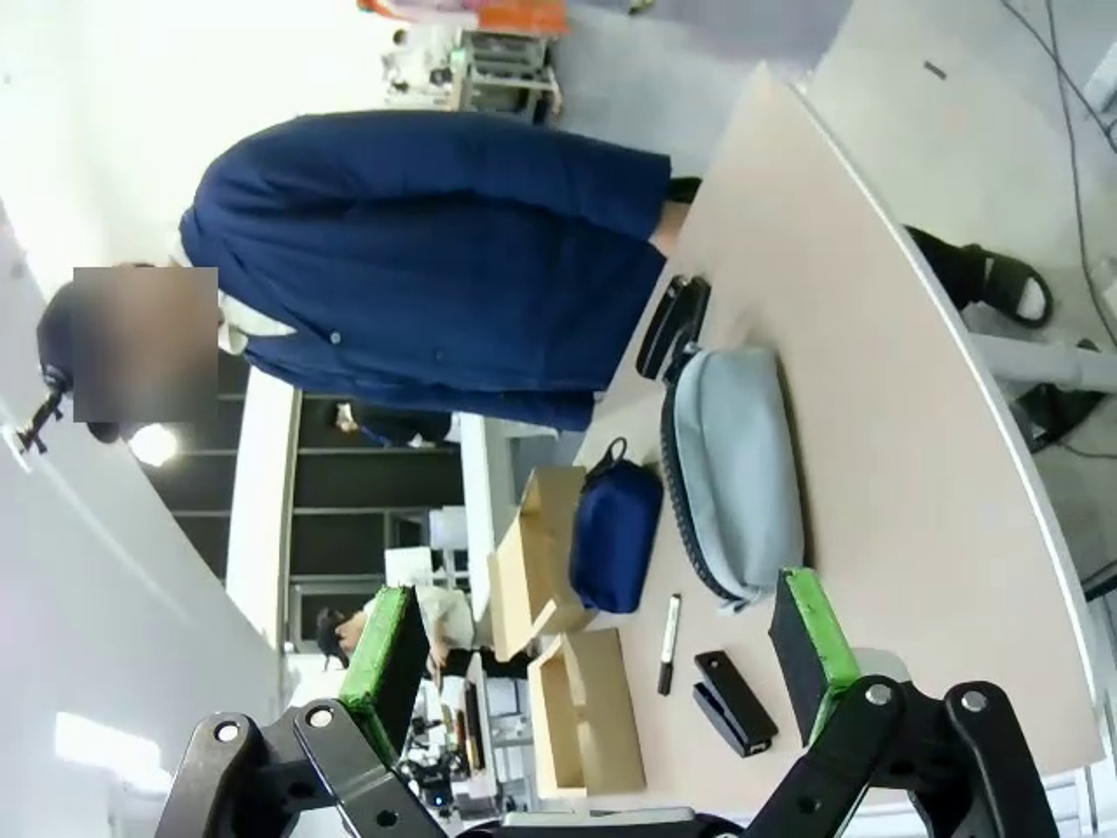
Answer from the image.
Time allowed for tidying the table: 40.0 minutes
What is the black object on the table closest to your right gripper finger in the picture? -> A stapler.
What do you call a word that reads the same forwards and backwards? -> A palindrome.
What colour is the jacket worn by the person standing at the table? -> The jacket is navy blue.
Width across the navy pouch seen at (613,533), please. In centimeters, please. Just the number. -> 10.1
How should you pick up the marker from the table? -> Grip it gently across its middle.
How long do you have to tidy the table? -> You have 40.0 minutes to tidy the table.
